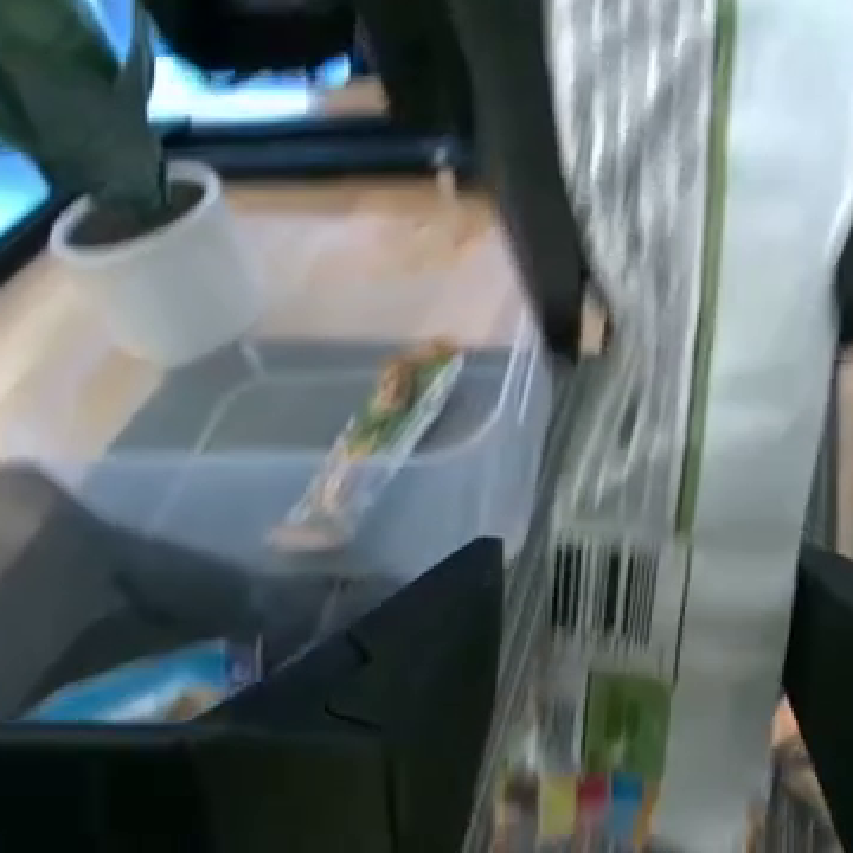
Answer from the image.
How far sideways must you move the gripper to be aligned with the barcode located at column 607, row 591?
Left by 0.2 cm.
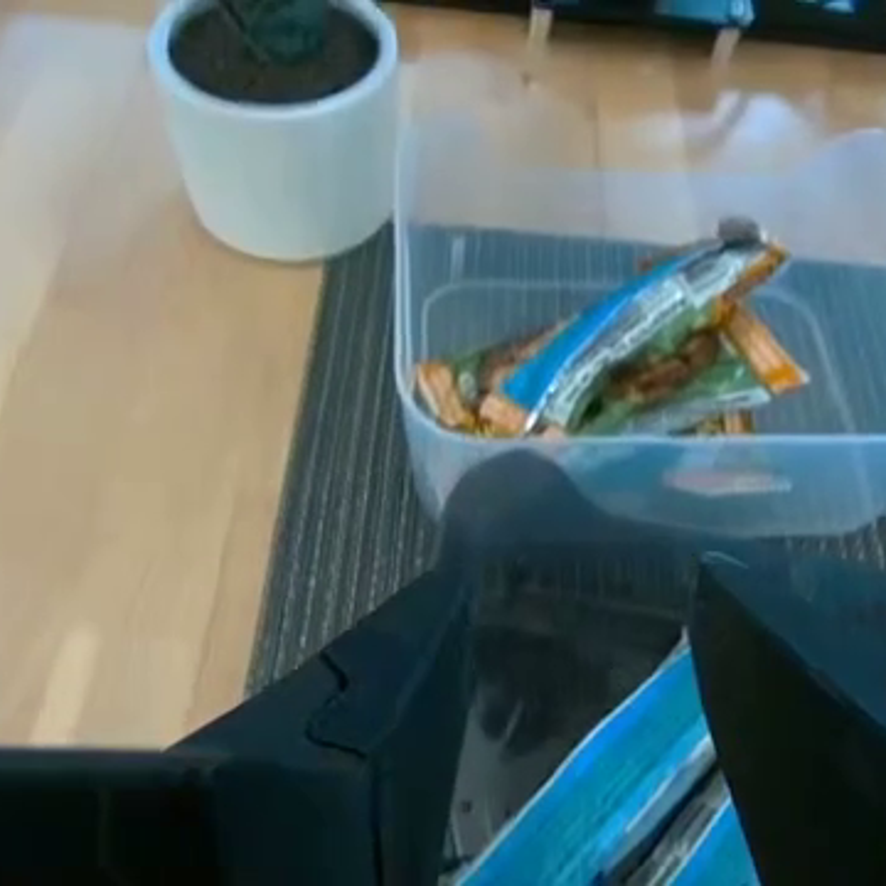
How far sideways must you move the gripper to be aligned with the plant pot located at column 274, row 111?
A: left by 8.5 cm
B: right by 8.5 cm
A
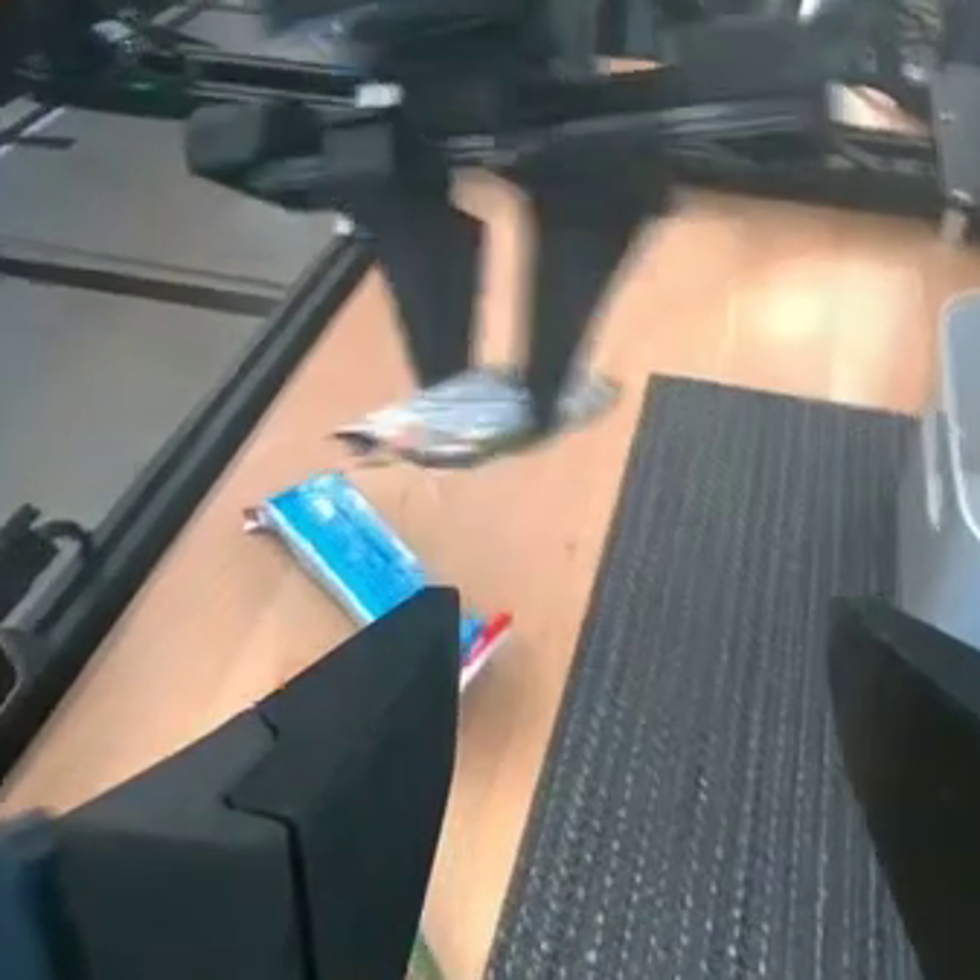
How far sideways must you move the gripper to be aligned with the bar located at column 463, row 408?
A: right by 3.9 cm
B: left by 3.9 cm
B
